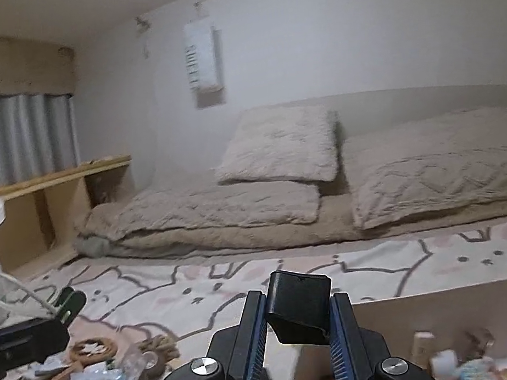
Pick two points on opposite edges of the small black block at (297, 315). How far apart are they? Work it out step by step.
Physical size ≈ 2.6 cm
Edge pixels: (297, 343), (299, 273)
Size in the image = sqrt((299 - 297)^2 + (343 - 273)^2) = 70 px
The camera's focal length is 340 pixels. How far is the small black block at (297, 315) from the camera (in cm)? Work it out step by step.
Depth = focal length * physical size / size in the image = 340 * 2.6 / 70 = 12.6 cm
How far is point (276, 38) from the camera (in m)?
1.188
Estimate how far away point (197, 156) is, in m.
1.355
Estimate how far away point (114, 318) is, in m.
0.631
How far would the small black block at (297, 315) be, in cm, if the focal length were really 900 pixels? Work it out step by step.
Depth = focal length * physical size / size in the image = 900 * 2.6 / 70 = 33.4 cm
